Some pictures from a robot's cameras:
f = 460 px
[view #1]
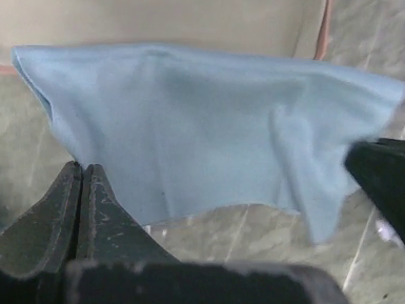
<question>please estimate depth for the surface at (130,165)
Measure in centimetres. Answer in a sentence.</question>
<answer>The surface at (130,165) appears at a camera distance of 15.2cm.</answer>
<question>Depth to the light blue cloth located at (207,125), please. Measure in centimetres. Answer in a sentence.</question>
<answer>The light blue cloth located at (207,125) appears at a camera distance of 15.7cm.</answer>
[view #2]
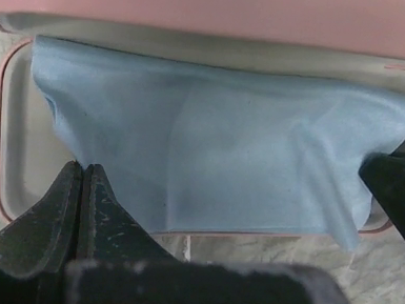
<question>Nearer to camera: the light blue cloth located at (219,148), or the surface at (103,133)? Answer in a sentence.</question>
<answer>Of the light blue cloth located at (219,148) and the surface at (103,133), the one in front from the camera's view is the surface at (103,133).</answer>
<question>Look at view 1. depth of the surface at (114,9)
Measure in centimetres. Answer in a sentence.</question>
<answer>The camera is separated from the surface at (114,9) by 19.5cm.</answer>
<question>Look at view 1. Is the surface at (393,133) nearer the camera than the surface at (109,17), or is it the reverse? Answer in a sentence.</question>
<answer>Between the surface at (109,17) and the surface at (393,133), the nearer to the camera turns out to be the surface at (109,17).</answer>
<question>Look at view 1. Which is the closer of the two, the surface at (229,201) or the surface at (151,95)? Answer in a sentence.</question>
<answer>Measured from the camera, the closer of the surface at (229,201) and the surface at (151,95) is the surface at (151,95).</answer>
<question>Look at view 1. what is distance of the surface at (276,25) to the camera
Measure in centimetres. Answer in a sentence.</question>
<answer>The surface at (276,25) appears at a camera distance of 23.0cm.</answer>
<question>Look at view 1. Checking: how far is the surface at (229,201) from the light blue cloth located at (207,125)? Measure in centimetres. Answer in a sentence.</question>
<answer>The direct distance between the surface at (229,201) and the light blue cloth located at (207,125) works out to 3.4cm.</answer>
